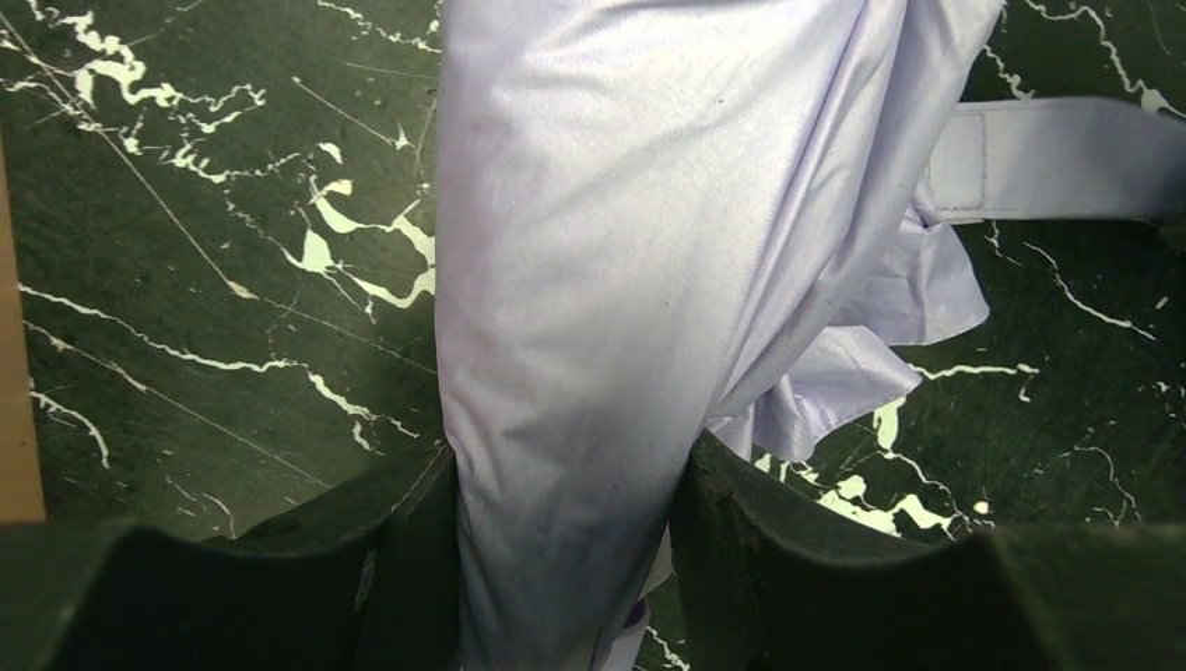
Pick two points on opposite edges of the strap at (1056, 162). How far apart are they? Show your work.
Actual span ≈ 3.2 cm
Opposite edges: (1055, 98), (1058, 218)
Span in pixels = √((1058 - 1055)² + (218 - 98)²) = 120 px
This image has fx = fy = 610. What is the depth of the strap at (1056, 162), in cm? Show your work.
Distance = focal length × actual span / span in pixels = 610 × 3.2 / 120 = 16.3 cm
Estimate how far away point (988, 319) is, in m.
0.17
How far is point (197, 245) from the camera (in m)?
0.14
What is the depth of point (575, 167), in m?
0.10
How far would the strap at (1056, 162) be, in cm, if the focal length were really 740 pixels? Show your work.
Distance = focal length × actual span / span in pixels = 740 × 3.2 / 120 = 19.7 cm
